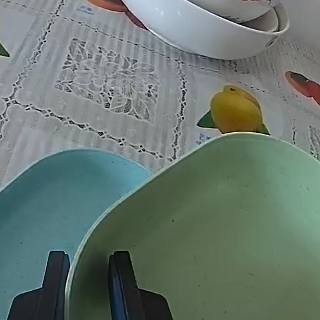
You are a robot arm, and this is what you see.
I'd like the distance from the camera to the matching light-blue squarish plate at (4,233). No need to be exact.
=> around 17 cm
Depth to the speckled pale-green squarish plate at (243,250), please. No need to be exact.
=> around 16 cm
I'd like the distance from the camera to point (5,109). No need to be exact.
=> around 23 cm
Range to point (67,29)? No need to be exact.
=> around 30 cm
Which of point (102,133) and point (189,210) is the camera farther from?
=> point (102,133)
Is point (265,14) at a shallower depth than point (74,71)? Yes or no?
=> no
